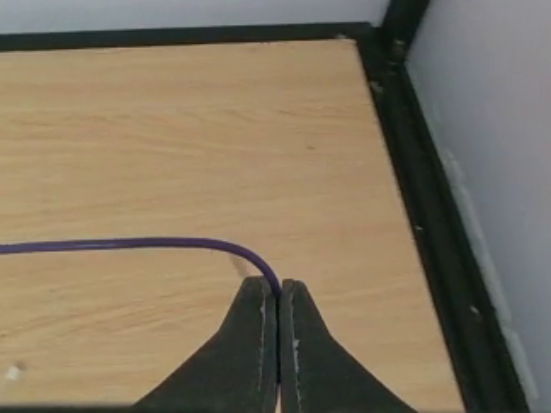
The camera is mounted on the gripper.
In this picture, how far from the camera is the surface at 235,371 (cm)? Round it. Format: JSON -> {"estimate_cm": 9}
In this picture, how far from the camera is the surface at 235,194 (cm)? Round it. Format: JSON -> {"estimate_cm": 51}
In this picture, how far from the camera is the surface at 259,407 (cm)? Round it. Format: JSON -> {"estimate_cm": 8}
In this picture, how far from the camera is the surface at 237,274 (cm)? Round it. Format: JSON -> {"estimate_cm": 48}
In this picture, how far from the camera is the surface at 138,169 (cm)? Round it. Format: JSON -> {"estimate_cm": 51}
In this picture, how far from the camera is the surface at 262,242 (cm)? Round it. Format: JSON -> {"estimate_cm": 49}
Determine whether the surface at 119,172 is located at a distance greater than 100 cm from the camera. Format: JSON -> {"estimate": false}
